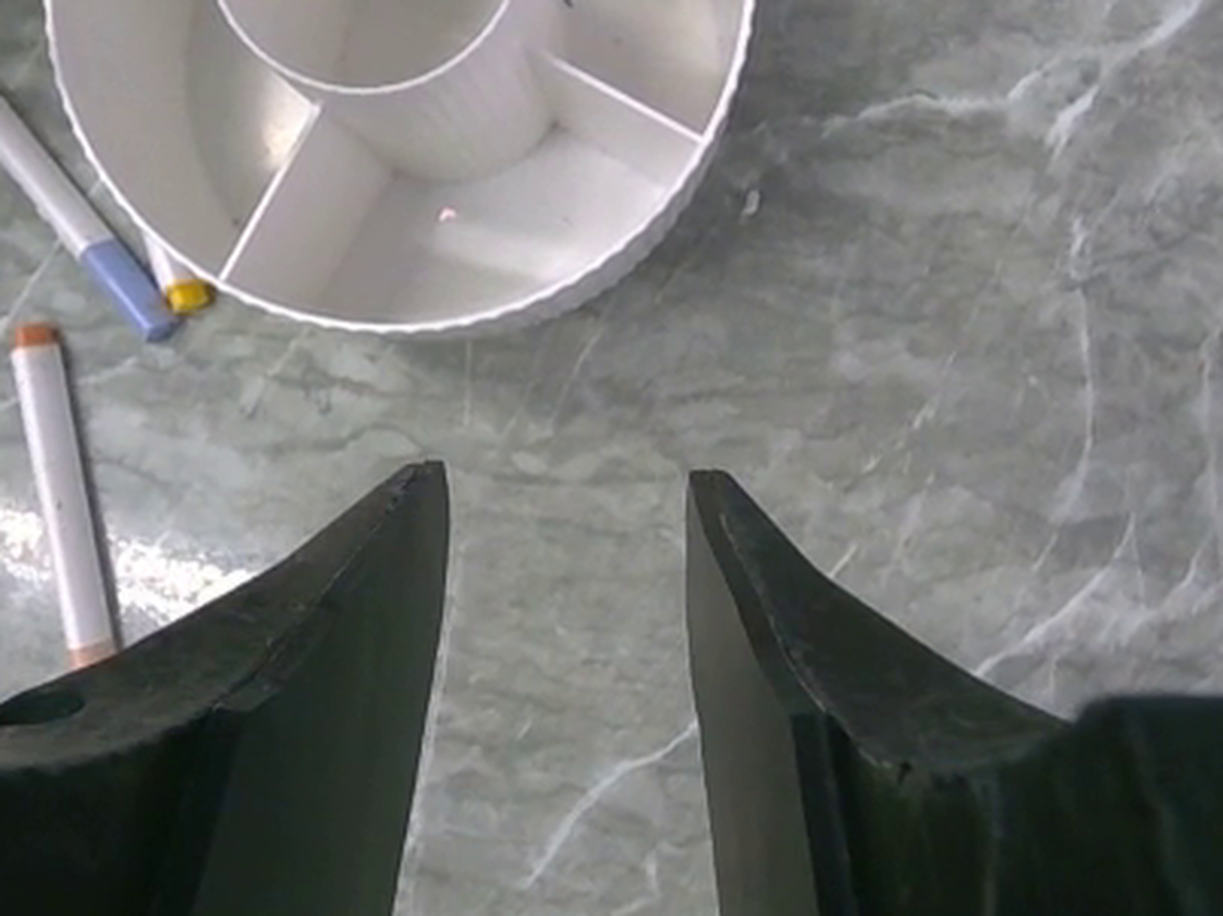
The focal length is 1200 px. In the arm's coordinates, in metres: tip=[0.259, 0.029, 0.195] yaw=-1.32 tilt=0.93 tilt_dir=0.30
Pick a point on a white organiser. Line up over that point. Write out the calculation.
White organiser: at (477, 216)
Where the gripper would land: (633, 446)
Error right in the image: about -0.039 m
Error up in the image: about 0.061 m
Image right, in the arm's axes = (cos(yaw), sin(yaw)) = (cos(-1.32), sin(-1.32)) = (0.248, -0.969)
Image up, in the arm's axes = (-sin(yaw), cos(yaw)) = (0.969, 0.248)
Move = error right * image right + error up * image up = -0.039 * (0.248, -0.969) + 0.061 * (0.969, 0.248) = (0.049, 0.053) m
Goal = tip + move = (0.259, 0.029) + (0.049, 0.053) = (0.308, 0.082) m
Length of the move = sqrt(0.049^2 + 0.053^2) = 0.072 m
Lined up before moving (within 0.02 m)? 0.072 >= 0.02, so no
